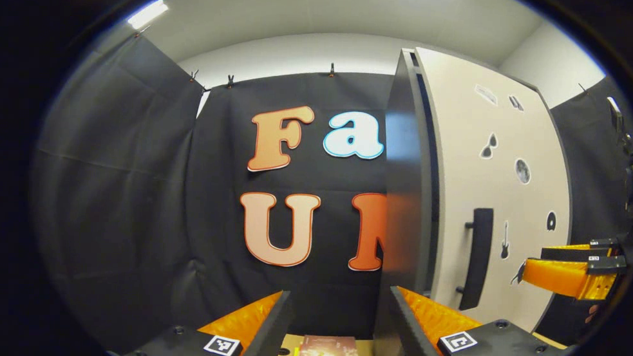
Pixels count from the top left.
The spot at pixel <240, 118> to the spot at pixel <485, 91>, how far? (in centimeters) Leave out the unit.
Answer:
90.5
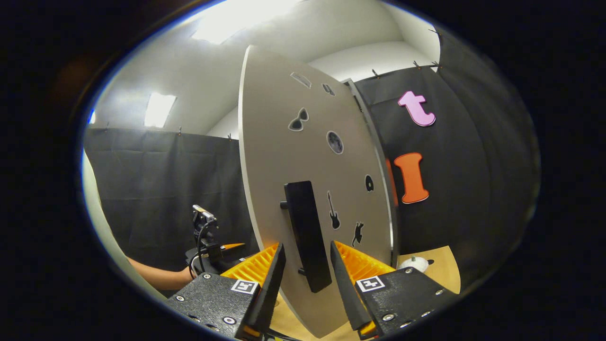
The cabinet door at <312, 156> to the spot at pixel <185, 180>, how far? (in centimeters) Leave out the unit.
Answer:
143.4
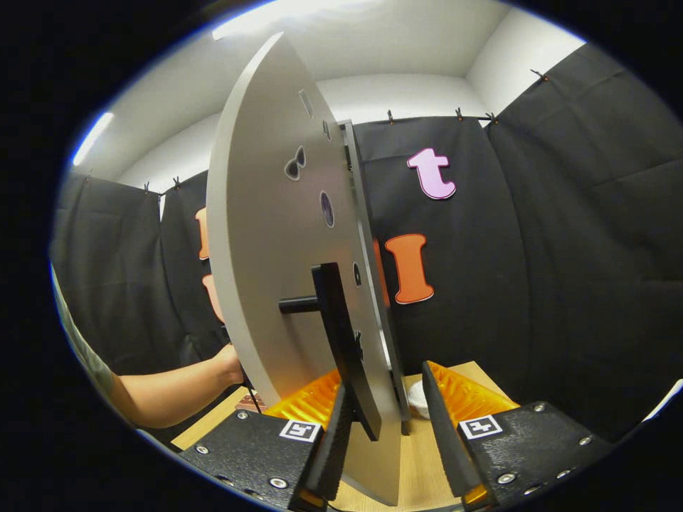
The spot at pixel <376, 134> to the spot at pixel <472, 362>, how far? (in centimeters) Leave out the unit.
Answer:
95.8
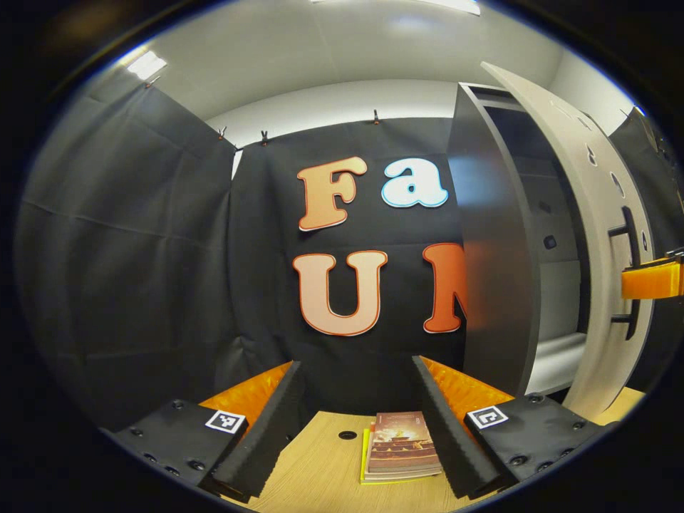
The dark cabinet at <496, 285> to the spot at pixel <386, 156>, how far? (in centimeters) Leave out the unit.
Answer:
68.6
